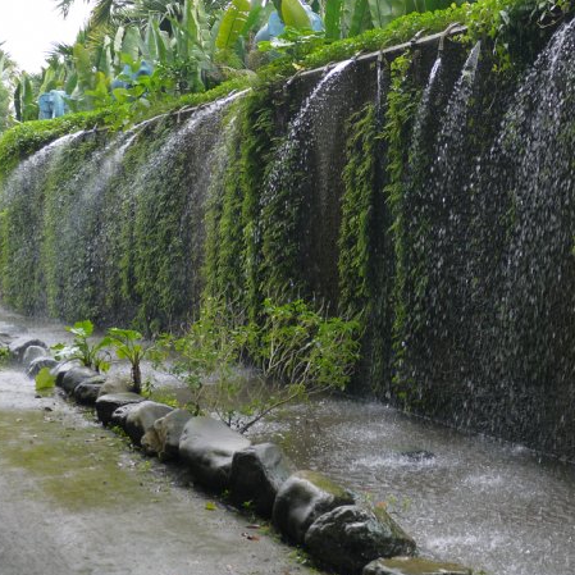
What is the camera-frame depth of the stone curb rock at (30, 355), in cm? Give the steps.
Opposite edges: (16, 362), (47, 347)
Real span across the view ≈ 35.4 cm
Apparent span = √((47 − 16)² + (362 − 347)²) = 34 px
Focal length ≈ 960 px
Distance = focal length × real span / apparent span = 960 × 35.4 / 34 = 999.5 cm
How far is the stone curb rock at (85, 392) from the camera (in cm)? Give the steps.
Opposite edges: (97, 374), (79, 404)
Real span across the view ≈ 28.4 cm
Apparent span = √((97 − 79)² + (404 − 374)²) = 35 px
Distance = focal length × real span / apparent span = 960 × 28.4 / 35 = 779.0 cm
